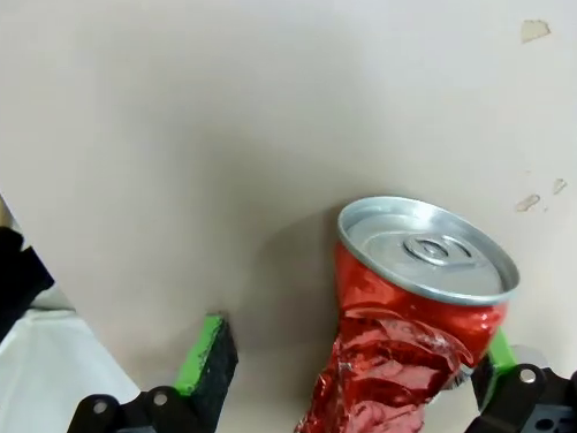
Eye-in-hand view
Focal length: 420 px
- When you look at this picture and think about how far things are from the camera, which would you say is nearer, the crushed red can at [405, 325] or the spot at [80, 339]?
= crushed red can at [405, 325]
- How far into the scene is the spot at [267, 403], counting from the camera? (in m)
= 0.166
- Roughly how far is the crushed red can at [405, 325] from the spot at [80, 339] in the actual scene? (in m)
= 1.296
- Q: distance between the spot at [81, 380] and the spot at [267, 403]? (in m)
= 1.163
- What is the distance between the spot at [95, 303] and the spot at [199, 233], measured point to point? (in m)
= 0.053
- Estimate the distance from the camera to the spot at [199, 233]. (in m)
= 0.133
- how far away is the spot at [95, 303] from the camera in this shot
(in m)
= 0.144
